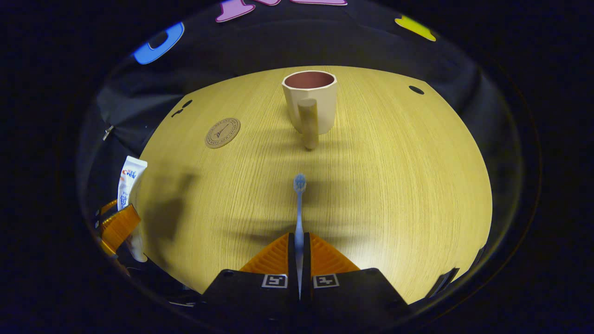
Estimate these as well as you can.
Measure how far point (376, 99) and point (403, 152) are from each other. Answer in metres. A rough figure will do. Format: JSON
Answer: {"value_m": 0.16}
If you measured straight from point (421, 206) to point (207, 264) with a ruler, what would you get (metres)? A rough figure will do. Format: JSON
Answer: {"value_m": 0.35}
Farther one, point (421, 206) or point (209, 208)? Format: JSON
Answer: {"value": "point (209, 208)"}
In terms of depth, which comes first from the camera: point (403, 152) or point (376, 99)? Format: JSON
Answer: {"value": "point (403, 152)"}
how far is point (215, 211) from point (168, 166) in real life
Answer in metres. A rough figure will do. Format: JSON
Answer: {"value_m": 0.22}
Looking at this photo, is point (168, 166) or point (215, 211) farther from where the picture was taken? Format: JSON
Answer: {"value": "point (168, 166)"}
